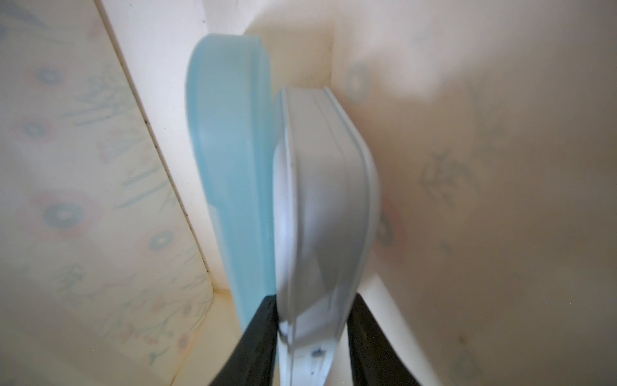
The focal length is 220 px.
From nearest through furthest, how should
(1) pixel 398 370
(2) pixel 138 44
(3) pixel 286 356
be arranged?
(1) pixel 398 370
(3) pixel 286 356
(2) pixel 138 44

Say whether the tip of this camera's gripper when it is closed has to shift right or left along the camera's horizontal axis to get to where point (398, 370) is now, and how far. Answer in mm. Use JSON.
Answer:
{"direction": "right", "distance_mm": 24}

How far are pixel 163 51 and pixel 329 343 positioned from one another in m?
0.160

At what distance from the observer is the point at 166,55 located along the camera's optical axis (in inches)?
4.64

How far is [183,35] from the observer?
10.7 centimetres

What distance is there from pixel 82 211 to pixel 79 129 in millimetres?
47

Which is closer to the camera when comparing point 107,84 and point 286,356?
point 286,356

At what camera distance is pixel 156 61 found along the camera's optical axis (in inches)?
4.80

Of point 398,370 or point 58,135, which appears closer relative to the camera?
point 398,370

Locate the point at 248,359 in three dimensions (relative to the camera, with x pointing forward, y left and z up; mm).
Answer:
(68, 19, -50)

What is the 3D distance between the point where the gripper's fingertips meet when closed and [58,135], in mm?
158

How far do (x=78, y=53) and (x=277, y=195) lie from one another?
5.64 inches

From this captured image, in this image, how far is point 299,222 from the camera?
0.204 feet

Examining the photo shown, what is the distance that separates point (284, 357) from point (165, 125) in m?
0.150

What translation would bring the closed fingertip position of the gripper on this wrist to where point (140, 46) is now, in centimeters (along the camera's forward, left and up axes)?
(2.5, 9.5, 12.5)

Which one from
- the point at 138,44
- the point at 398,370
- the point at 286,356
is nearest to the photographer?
the point at 398,370

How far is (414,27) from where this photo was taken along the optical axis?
0.199 feet

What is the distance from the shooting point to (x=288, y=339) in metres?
0.088

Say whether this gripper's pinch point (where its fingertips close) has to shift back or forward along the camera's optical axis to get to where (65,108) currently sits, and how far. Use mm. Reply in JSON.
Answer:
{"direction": "forward", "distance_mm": 20}

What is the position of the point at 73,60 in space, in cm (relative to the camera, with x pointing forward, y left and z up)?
(11.4, 12.5, 6.3)

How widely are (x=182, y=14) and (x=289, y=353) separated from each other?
15.2 centimetres

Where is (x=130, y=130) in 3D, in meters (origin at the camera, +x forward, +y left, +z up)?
(0.144, 0.120, 0.037)

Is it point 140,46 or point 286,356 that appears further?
point 140,46

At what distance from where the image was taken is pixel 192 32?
10.5cm

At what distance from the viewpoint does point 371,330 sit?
2.95 inches

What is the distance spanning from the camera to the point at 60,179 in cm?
12.1

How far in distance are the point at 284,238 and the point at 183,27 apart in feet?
0.363
